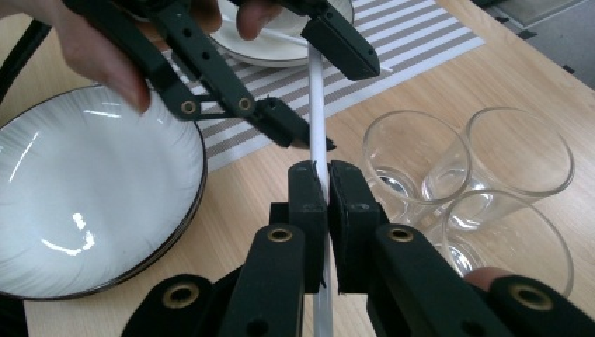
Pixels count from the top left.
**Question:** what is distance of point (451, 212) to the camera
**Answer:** 18.3 centimetres

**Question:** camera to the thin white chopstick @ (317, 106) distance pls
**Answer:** 13.0 centimetres

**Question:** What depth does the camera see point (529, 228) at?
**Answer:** 19.2 centimetres

